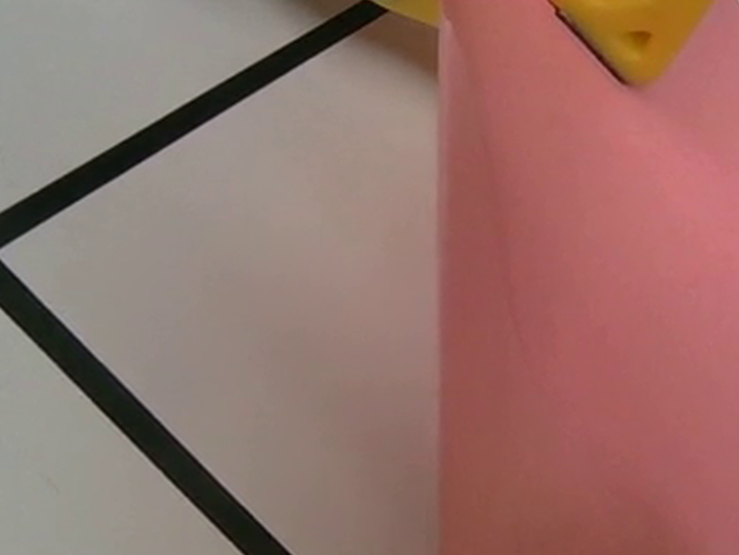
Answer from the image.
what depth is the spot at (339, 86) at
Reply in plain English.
Approximately 141 mm.
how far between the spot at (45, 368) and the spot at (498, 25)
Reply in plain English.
About 68 mm apart.
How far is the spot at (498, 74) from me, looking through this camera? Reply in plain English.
About 109 mm from the camera.
